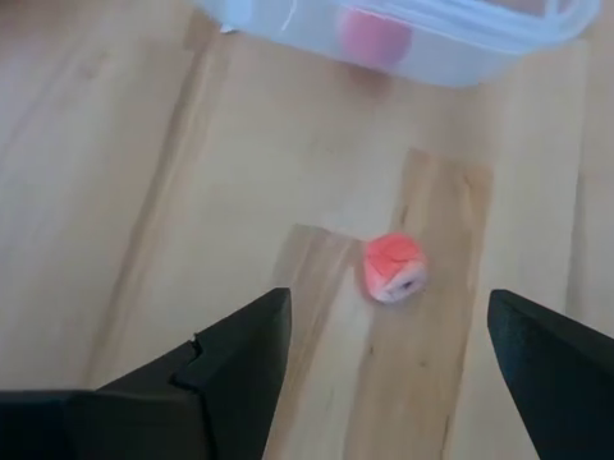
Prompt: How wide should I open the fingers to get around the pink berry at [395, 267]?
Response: Approximately 0.025 metres

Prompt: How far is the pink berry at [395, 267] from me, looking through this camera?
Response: Approximately 0.158 metres

